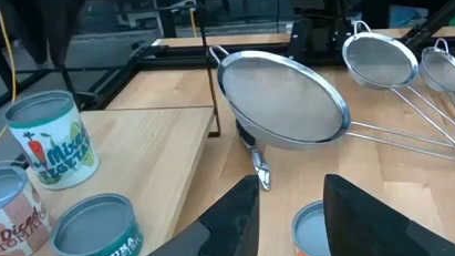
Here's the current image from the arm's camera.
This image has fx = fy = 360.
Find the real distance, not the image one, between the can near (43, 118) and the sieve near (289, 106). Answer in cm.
Approximately 28.6 centimetres.

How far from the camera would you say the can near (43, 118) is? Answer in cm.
Approximately 33.6 centimetres.

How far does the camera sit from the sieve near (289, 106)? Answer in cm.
Approximately 48.3 centimetres.

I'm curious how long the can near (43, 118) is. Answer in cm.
Approximately 10.3 centimetres.

